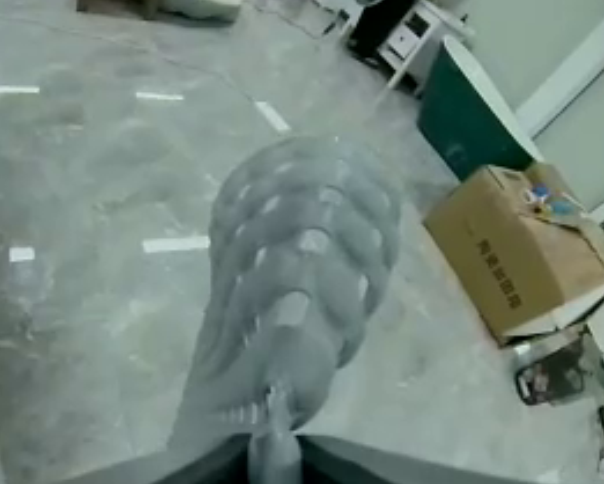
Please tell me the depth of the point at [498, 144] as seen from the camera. 2.33 metres
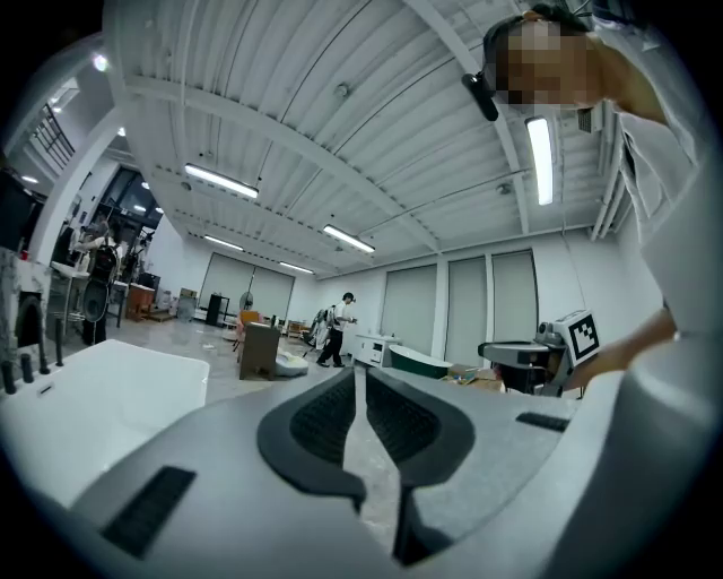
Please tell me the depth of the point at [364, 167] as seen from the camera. 1.98 metres
